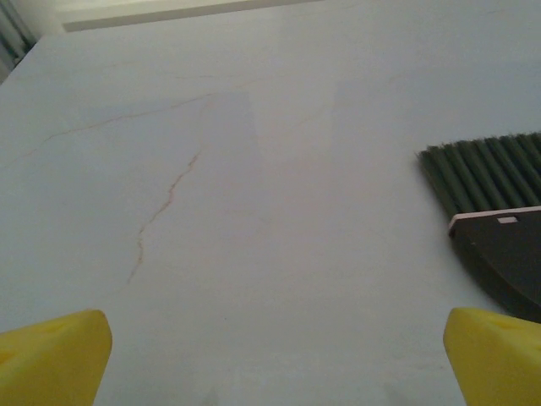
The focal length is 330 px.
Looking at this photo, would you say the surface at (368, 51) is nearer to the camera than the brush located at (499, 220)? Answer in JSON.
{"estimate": false}
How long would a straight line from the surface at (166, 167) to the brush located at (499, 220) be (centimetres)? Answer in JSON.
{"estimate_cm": 18.8}
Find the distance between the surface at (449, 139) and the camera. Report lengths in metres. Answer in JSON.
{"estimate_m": 0.205}
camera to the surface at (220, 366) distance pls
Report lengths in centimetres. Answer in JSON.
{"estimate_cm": 13.9}
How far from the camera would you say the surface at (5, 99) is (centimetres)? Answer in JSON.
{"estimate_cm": 29.8}
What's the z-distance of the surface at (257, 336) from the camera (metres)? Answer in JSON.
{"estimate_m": 0.145}
